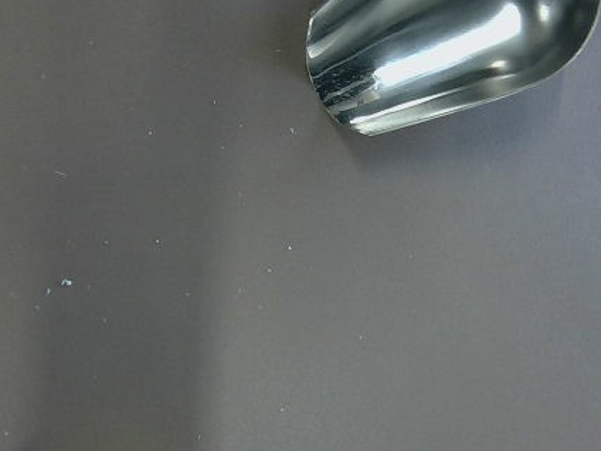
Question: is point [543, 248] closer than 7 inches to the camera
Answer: nope

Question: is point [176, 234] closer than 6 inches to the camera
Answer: nope

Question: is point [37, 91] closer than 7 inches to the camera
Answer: nope

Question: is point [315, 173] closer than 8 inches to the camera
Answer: nope

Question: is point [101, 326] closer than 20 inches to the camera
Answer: yep

